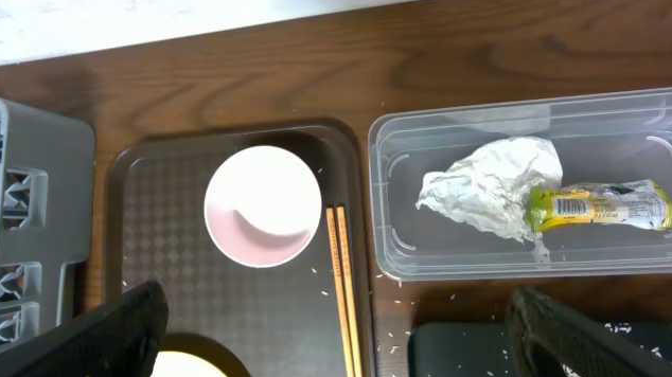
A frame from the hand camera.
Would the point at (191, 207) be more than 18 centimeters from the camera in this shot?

yes

